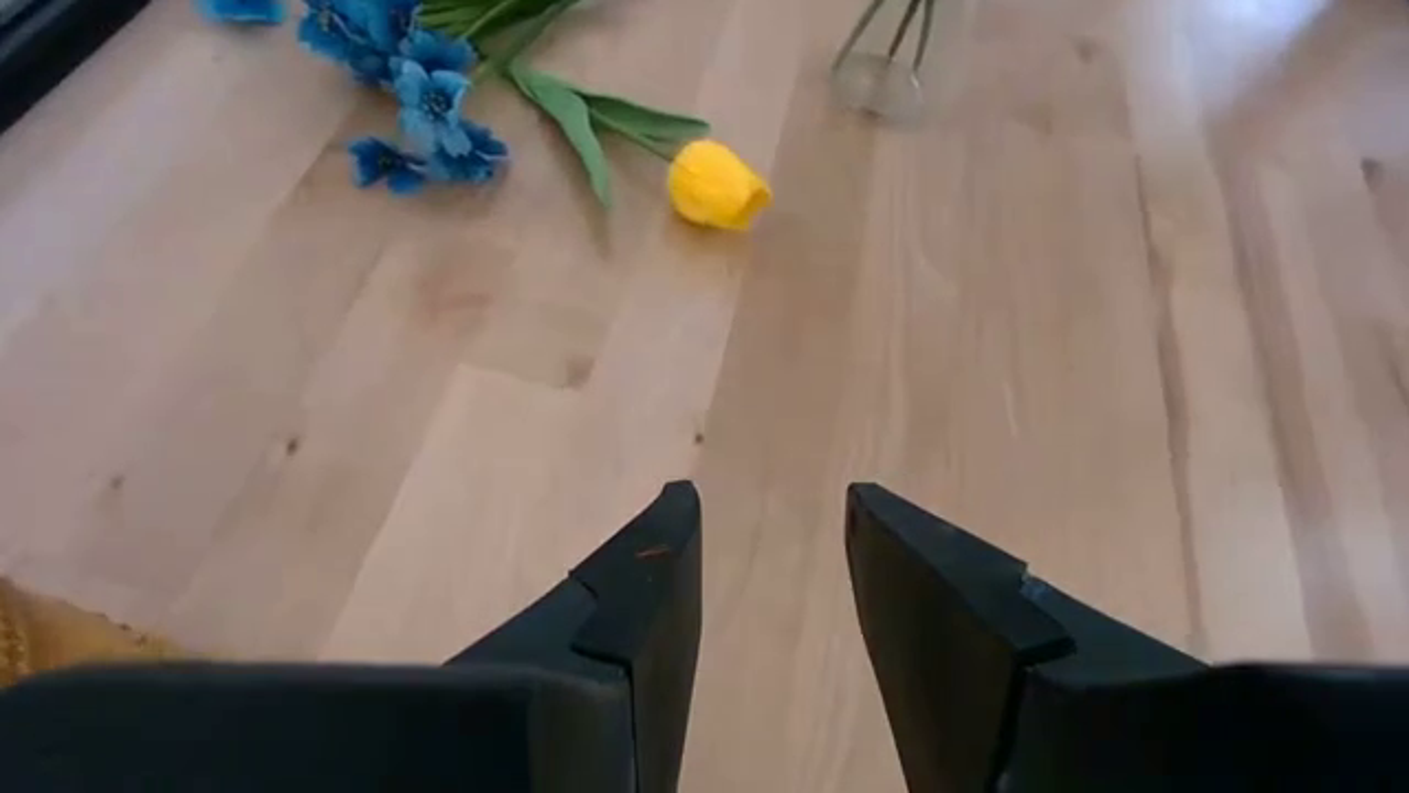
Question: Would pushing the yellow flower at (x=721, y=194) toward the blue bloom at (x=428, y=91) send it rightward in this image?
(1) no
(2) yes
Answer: (1) no

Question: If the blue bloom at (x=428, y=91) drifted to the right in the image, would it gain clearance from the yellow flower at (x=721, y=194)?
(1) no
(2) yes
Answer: (1) no

